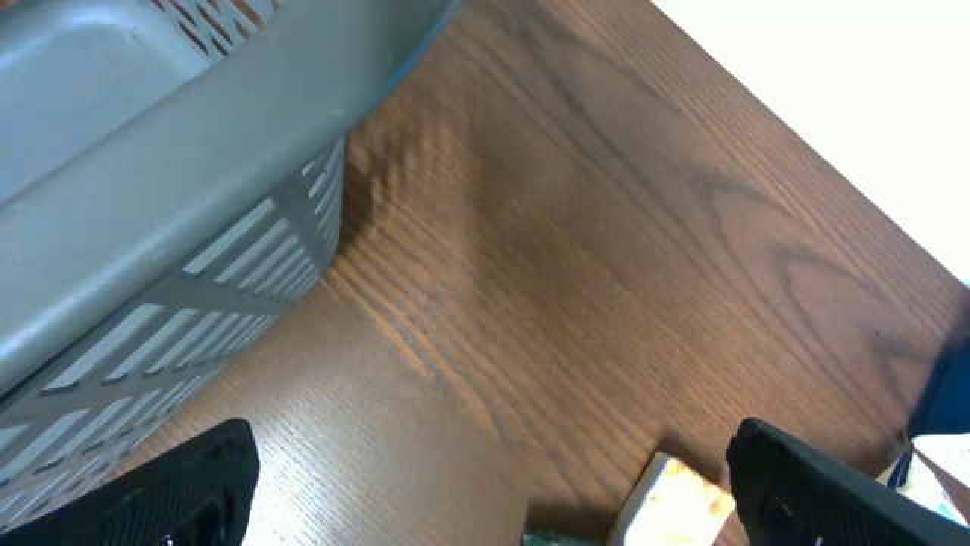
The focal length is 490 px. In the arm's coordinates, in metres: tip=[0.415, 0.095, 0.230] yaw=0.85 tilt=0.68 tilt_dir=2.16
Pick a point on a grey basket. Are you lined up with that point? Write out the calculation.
Grey basket: at (170, 213)
Spot straight below the gripper: (412, 394)
Offset right in the image ≈ -0.054 m
Offset up in the image ≈ 0.039 m
Image right, in the arm's axes = (cos(yaw), sin(yaw)) = (cos(0.85), sin(0.85)) = (0.660, 0.751)
Image up, in the arm's axes = (-sin(yaw), cos(yaw)) = (-0.751, 0.660)
Move = offset right × image right + offset up × image up = -0.054 × (0.660, 0.751) + 0.039 × (-0.751, 0.660) = (-0.065, -0.015) m
Goal = tip + move = (0.415, 0.095) + (-0.065, -0.015) = (0.350, 0.080) m
Length of the move = √((-0.065)² + (-0.015)²) = 0.067 m
Lined up (within 0.02 m)? 0.067 ≥ 0.02, so no
